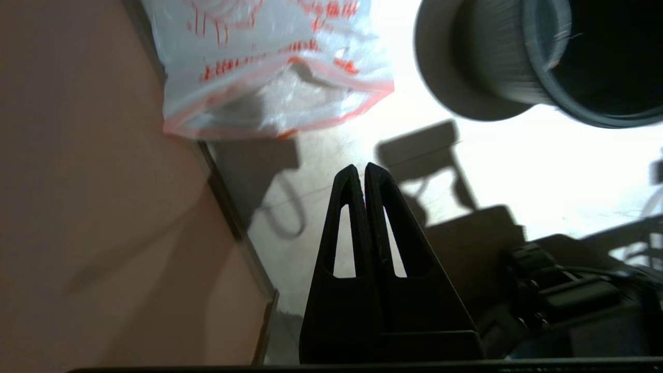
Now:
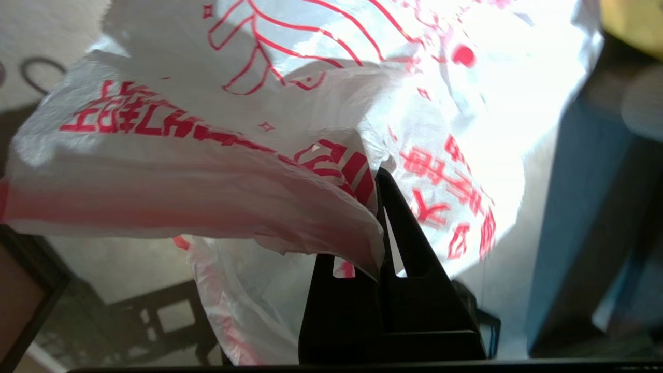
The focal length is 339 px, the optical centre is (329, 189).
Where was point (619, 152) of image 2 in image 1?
out of view
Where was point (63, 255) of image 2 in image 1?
[271, 271]
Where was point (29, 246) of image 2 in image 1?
[251, 260]
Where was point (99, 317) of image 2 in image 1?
[292, 335]
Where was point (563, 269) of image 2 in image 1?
out of view
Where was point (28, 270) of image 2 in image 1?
[252, 280]
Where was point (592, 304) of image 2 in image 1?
out of view
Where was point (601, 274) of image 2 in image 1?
out of view
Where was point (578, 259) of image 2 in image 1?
out of view
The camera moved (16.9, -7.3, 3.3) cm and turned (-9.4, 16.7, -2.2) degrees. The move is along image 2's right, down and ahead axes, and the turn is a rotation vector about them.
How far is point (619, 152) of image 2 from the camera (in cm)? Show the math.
Match in image 1: out of view, so can't triangulate
Estimated depth ≈ 88.7 cm
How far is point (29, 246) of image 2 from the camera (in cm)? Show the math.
Match in image 1: (251, 260)
Lens distortion: small
With the camera's turn undone = (251, 260) rotated by (9.4, -16.7, 2.2) degrees = (137, 203)
Disparity in x = 137 - 29 = 108 px
Pixels from centre = 137 - 329 = -192 px
Depth = (focal length · move right - pixels from centre · move ahead) / disparity = (339 · 16.9 - (-192) · 3.3) / 108 = (5729.1 - (-633.6)) / 108 = 6362.7 / 108 = 58.9 cm
